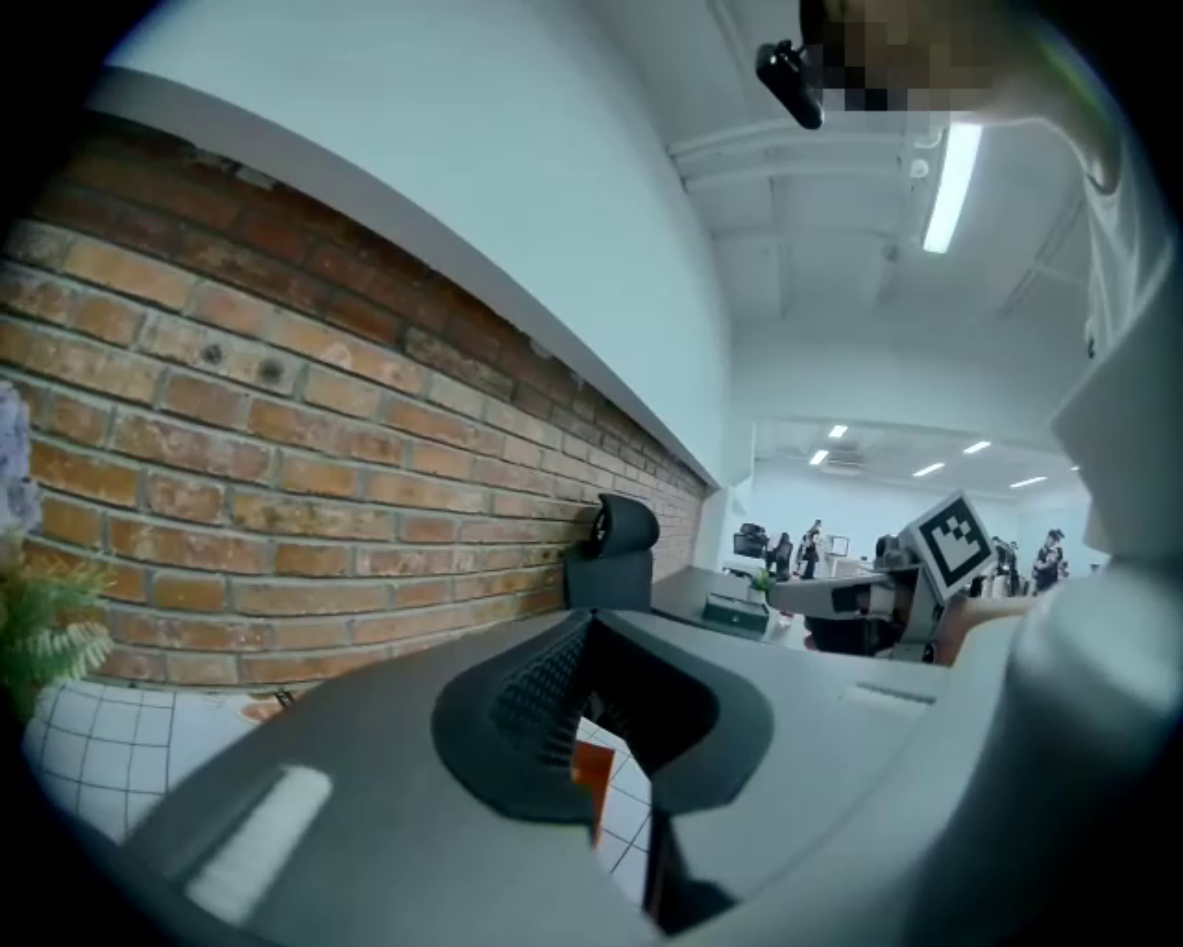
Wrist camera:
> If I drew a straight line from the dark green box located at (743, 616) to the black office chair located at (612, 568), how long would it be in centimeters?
59.2cm
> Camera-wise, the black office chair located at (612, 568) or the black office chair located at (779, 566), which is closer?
The black office chair located at (612, 568)
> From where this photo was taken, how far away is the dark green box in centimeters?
89.8cm
